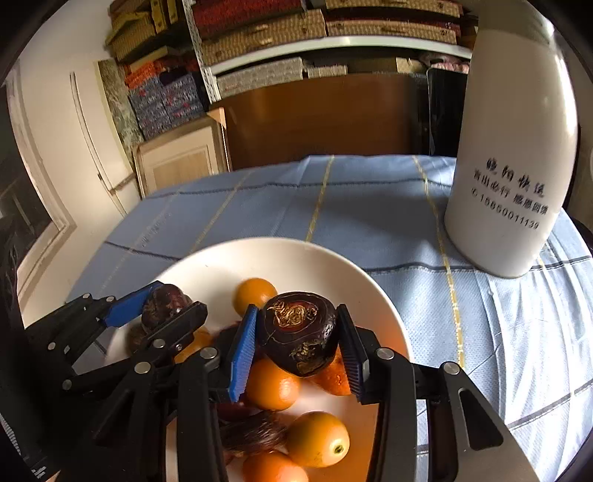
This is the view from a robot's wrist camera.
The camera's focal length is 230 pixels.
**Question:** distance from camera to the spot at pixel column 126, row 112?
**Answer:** 88.6 centimeters or so.

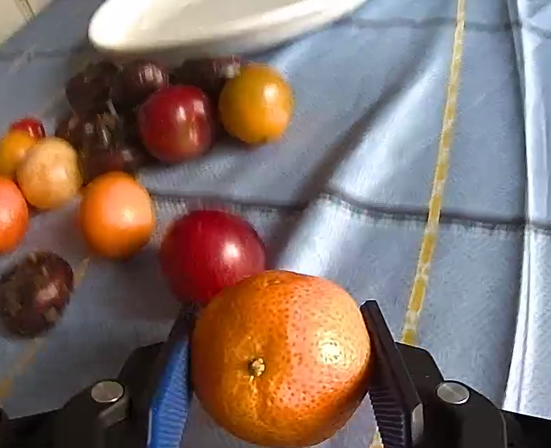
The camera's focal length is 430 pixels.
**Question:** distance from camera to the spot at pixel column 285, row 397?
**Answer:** 8.8 centimeters or so.

